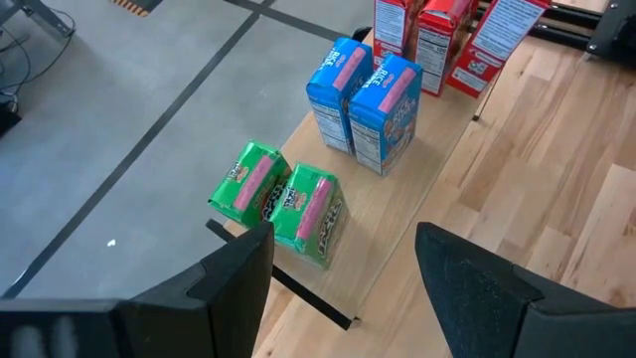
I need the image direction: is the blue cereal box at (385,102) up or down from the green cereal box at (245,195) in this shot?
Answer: up
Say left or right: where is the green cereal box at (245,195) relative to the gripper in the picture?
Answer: left
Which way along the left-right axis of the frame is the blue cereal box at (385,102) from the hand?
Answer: right
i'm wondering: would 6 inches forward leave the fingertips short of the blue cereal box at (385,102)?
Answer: Yes.
